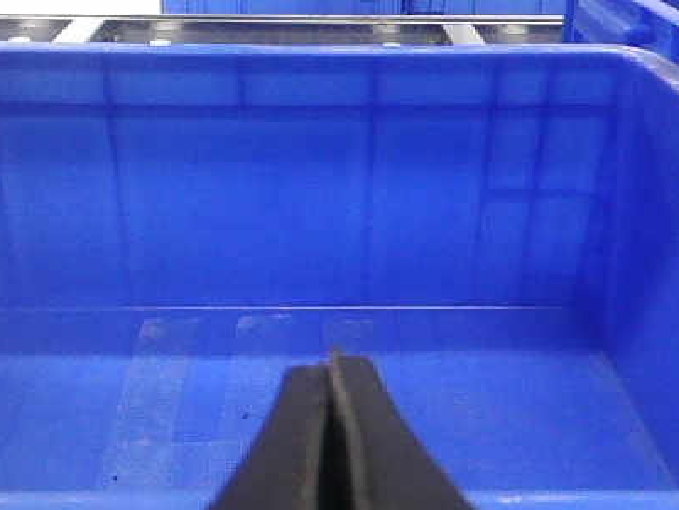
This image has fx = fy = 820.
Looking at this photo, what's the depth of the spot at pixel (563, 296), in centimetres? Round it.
48 centimetres

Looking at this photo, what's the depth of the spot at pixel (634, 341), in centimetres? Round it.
41 centimetres

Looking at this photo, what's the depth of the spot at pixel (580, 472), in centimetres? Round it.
38 centimetres

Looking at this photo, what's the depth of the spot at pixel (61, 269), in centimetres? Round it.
47 centimetres

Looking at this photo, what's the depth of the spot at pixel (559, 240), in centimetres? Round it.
46 centimetres

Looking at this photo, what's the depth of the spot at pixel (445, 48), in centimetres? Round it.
41 centimetres

